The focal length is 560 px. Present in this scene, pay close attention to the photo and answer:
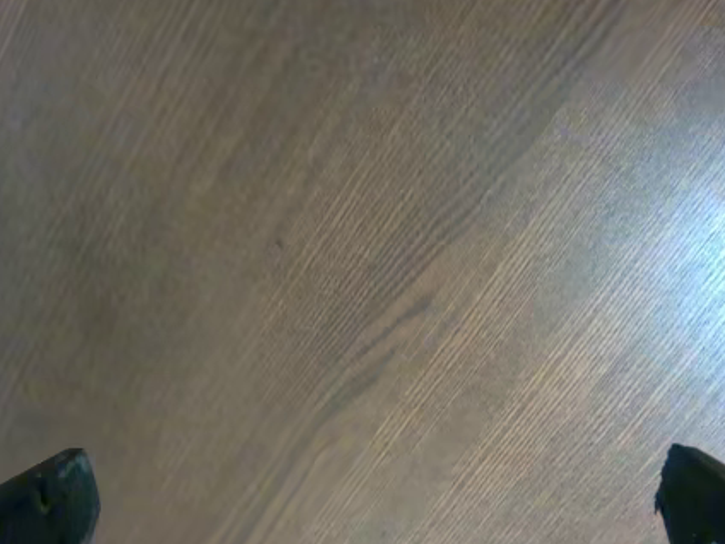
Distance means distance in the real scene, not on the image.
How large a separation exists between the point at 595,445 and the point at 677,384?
0.053m

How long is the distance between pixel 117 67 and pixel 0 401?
0.212 m

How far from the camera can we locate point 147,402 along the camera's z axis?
0.324 metres

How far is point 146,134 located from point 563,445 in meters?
0.284

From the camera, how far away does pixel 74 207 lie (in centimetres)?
31.6

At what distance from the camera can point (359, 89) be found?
28.9 cm

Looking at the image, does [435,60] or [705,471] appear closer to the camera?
[705,471]

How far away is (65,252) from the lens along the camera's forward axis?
320 mm

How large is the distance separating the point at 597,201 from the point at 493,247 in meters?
0.057

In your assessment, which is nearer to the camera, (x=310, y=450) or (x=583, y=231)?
(x=583, y=231)

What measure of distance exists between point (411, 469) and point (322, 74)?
22.0 centimetres

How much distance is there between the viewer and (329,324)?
30.5 centimetres

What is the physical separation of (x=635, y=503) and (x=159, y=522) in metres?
0.273

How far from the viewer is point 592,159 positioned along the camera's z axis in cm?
27.8

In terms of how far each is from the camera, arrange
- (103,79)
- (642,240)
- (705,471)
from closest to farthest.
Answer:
(705,471)
(642,240)
(103,79)

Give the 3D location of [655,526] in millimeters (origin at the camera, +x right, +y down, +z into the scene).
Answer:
(158, 137, 295)

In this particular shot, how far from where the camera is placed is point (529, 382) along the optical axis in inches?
11.60

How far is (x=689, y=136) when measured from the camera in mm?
271

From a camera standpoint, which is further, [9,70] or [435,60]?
[9,70]

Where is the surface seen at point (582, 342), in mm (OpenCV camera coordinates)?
(115, 37, 289)

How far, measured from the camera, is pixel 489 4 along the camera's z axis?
27.6cm

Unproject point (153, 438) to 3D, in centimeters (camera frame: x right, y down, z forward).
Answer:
(-12.4, 9.8, 32.6)

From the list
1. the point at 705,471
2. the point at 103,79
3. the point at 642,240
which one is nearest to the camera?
the point at 705,471
